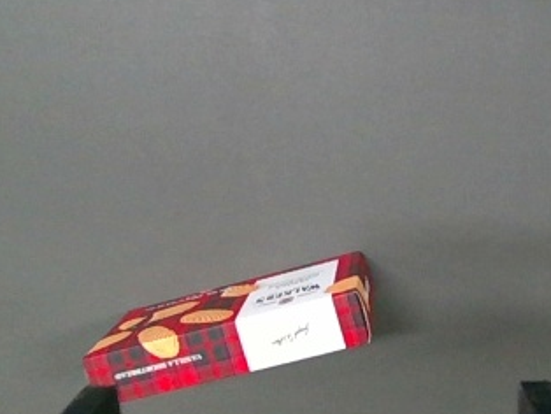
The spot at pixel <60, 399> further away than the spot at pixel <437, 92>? yes
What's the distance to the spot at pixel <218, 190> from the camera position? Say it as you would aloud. fifty-seven centimetres
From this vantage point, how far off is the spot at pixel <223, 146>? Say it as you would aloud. fifty-six centimetres
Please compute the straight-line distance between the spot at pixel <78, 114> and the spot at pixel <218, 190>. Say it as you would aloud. thirteen centimetres
